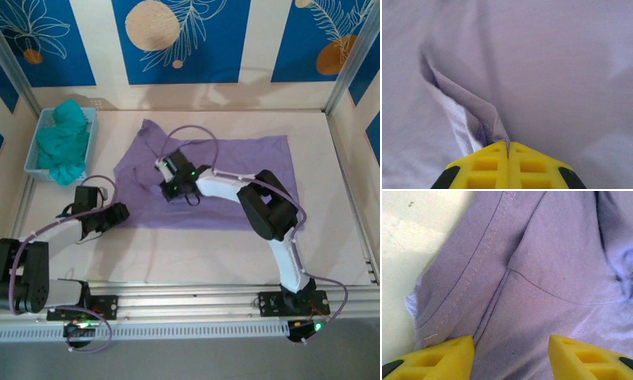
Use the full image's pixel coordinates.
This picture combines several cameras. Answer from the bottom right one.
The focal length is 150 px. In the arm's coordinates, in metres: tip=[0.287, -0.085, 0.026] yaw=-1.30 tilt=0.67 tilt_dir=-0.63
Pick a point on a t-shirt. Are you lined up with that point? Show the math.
T-shirt: at (499, 289)
Going straight down, the gripper lands at: (502, 337)
Error right in the image ≈ -0.002 m
Error up in the image ≈ 0.032 m
Image right, in the arm's axes = (cos(yaw), sin(yaw)) = (cos(-1.30), sin(-1.30)) = (0.267, -0.964)
Image up, in the arm's axes = (-sin(yaw), cos(yaw)) = (0.964, 0.267)
Move = error right · image right + error up · image up = -0.002 · (0.267, -0.964) + 0.032 · (0.964, 0.267) = (0.030, 0.010) m
New position = tip + move = (0.287, -0.085) + (0.030, 0.010) = (0.317, -0.075) m
Distance to move = √(0.030² + 0.010²) = 0.032 m
Lined up (within 0.02 m)? 0.032 ≥ 0.02, so no
